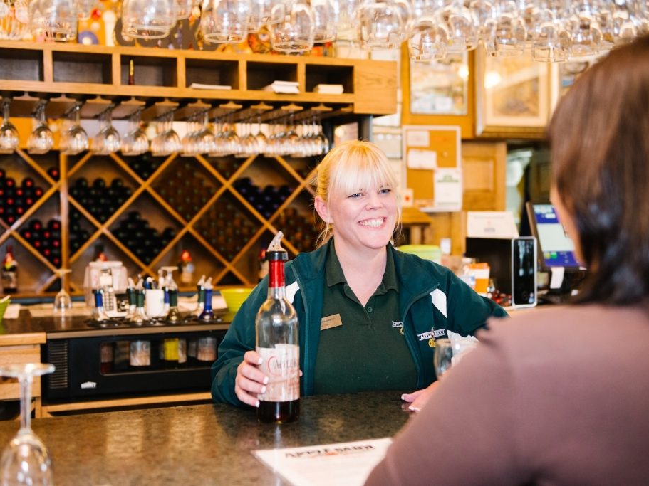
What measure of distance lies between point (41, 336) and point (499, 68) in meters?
4.92

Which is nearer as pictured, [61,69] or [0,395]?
[0,395]

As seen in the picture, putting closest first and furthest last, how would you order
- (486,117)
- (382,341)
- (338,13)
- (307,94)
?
1. (382,341)
2. (338,13)
3. (307,94)
4. (486,117)

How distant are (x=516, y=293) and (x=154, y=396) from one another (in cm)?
220

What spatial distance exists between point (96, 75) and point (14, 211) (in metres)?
1.21

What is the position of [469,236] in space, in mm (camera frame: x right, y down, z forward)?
(993, -44, 5470)

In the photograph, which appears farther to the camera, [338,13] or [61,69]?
[61,69]

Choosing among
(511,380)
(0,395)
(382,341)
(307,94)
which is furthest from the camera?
(307,94)

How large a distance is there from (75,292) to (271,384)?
3.86m

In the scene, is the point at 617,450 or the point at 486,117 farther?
the point at 486,117

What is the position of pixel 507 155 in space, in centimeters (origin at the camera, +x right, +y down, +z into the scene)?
(191, -91, 834)

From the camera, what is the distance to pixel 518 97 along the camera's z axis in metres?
7.23

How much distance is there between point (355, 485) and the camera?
1.35 meters

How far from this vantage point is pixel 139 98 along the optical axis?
4285mm

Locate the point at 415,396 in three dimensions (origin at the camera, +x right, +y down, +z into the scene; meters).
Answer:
(0.22, 0.37, 1.93)

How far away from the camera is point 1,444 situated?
1.58m

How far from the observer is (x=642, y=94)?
0.88 metres

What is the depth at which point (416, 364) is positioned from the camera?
7.46 feet

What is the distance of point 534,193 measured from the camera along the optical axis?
8.07m

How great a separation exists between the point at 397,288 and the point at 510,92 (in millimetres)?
5254

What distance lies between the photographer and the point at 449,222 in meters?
7.32

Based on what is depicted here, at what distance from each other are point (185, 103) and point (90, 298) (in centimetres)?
136

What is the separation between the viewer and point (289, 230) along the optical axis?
5.72 m
